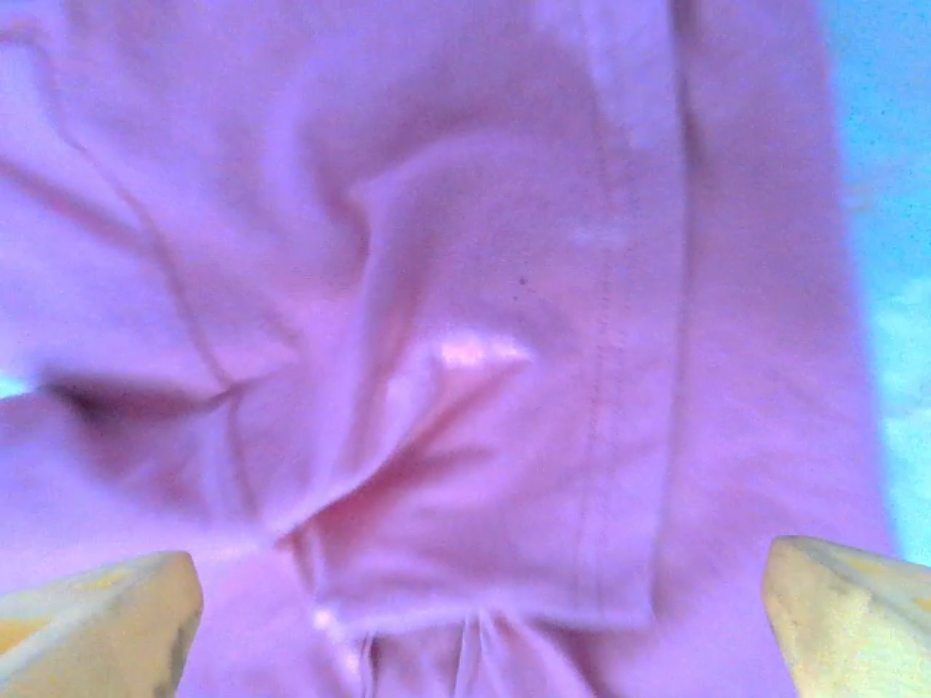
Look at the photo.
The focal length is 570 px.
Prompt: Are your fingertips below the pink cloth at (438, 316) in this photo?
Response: yes

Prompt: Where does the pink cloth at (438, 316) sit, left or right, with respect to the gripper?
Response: left

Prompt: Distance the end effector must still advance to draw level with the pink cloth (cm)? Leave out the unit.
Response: 8.6

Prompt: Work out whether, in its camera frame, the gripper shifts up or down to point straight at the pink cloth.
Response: up

